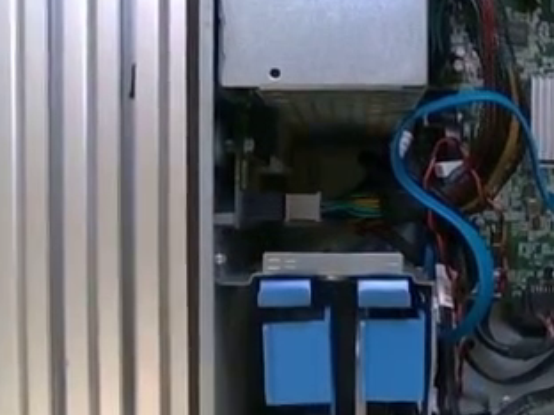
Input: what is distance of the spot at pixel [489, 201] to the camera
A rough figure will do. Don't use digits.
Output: thirty centimetres
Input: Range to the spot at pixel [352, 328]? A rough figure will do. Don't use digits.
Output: twenty-three centimetres
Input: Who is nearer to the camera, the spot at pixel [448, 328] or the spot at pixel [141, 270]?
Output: the spot at pixel [448, 328]
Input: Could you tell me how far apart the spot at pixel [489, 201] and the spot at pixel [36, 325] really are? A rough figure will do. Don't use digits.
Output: twenty-four centimetres
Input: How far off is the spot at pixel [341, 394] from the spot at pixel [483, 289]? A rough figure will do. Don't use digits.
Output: six centimetres
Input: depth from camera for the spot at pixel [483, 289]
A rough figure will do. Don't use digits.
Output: twenty-five centimetres
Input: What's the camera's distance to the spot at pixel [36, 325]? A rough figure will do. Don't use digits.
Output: thirty-eight centimetres
